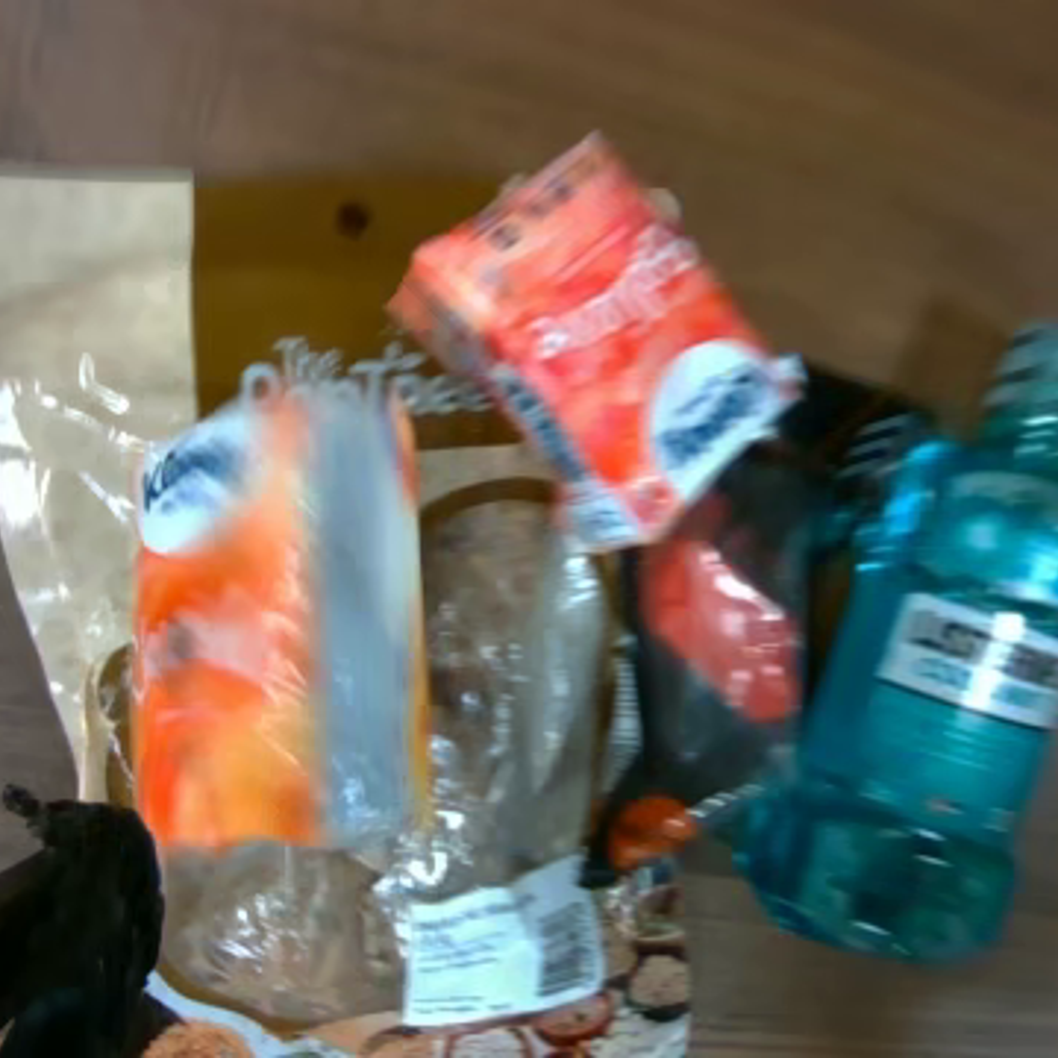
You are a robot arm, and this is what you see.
**Of the two ends of the x-interval covering the bottle near (994, 562) and the packet near (562, 298), which, left or right, is set by the bottle near (994, 562)?**
right

**If you reflected this image in a mirror held along its side edge, would the reflection show the packet near (562, 298) to the right or left of the bottle near (994, 562)?**
right

**Viewing this photo on a small screen that starts at the top and scrolls down, which of the packet near (562, 298) or the bottle near (994, 562) comes into view first?**
the packet

